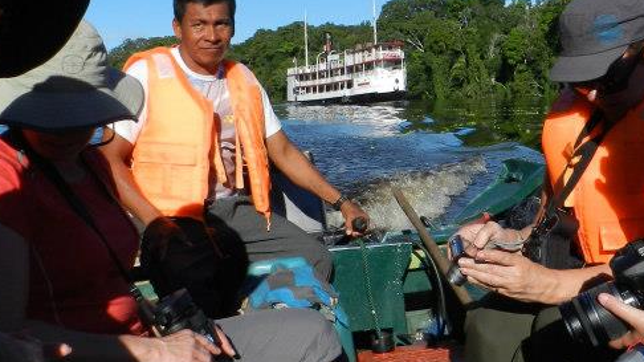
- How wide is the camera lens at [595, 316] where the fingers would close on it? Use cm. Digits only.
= 6.8
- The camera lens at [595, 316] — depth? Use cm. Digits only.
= 125.6
